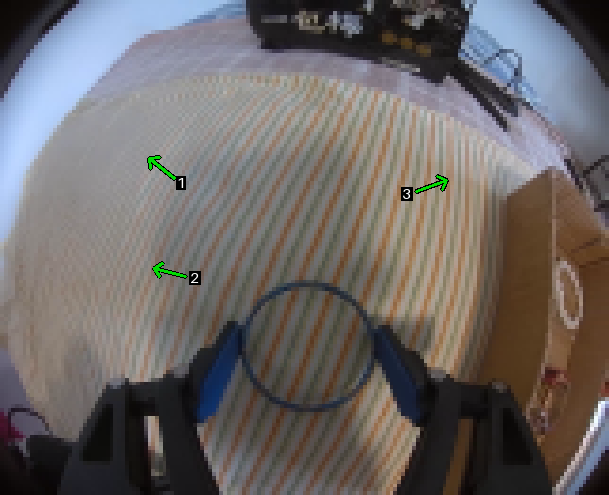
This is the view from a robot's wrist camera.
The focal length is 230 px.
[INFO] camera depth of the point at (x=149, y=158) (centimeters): 15.2
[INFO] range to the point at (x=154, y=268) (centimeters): 13.1
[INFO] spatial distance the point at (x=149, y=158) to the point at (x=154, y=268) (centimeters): 10.1
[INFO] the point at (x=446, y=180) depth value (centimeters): 14.3
